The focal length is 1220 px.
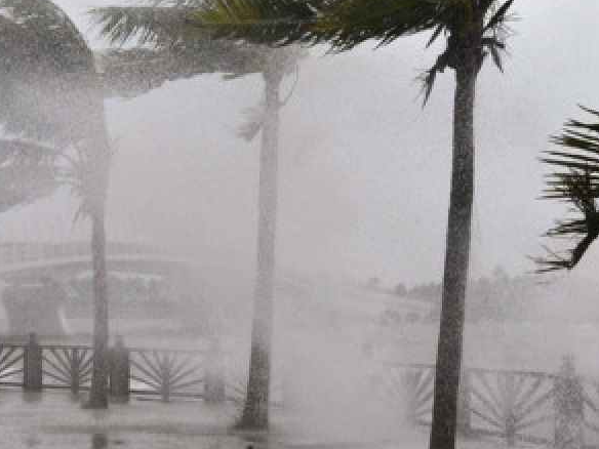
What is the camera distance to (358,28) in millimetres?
11795

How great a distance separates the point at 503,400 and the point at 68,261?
44117 millimetres

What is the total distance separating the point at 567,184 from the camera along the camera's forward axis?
8.63 meters

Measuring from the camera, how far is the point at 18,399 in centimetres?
2737

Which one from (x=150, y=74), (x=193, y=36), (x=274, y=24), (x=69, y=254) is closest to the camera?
(x=274, y=24)

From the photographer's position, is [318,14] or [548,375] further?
[548,375]

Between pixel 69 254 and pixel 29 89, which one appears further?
pixel 69 254

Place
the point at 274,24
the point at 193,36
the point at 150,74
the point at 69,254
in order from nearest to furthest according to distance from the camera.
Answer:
the point at 274,24 < the point at 193,36 < the point at 150,74 < the point at 69,254

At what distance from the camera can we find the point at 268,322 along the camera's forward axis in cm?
2048

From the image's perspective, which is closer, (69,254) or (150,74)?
(150,74)

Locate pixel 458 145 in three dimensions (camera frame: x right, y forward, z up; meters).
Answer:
(1.99, 15.33, 1.00)

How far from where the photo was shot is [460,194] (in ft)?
50.3

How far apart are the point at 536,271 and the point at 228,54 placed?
12.1 metres

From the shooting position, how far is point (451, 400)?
15.2 m

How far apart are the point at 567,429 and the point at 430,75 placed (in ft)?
20.9

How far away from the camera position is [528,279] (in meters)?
53.5

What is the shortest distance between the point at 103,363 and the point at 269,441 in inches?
309

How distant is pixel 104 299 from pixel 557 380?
12227 millimetres

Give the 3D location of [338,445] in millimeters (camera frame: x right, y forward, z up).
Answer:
(570, 18084, -3212)

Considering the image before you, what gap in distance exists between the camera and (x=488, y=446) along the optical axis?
19111mm

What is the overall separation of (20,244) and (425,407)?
40822 millimetres

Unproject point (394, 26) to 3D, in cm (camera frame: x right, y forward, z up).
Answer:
(100, 1290, 210)

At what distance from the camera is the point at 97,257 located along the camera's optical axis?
2675 centimetres
